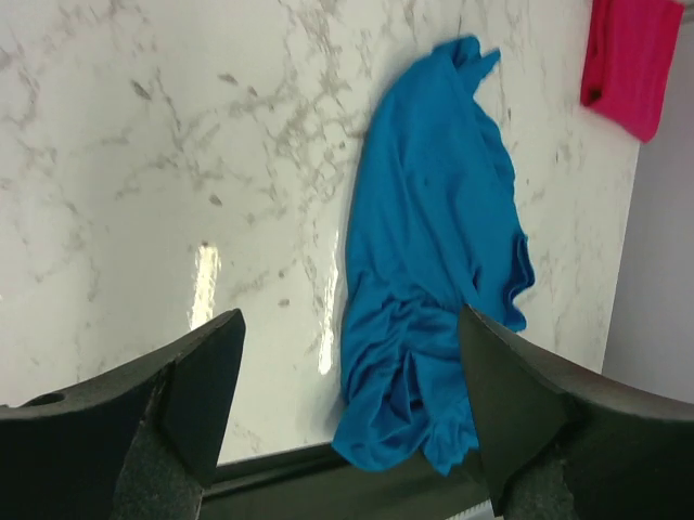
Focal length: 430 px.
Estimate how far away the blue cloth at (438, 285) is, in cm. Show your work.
Actual size ≈ 46.1 cm
Edges: (427, 458), (454, 41)
Size in the image = √((454 − 427)² + (458 − 41)²) = 418 px
Depth = focal length × actual size ÷ size in the image = 430 × 46.1 ÷ 418 = 47.4 cm
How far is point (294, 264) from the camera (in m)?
0.372
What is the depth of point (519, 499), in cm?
9.3
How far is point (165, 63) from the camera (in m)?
0.292
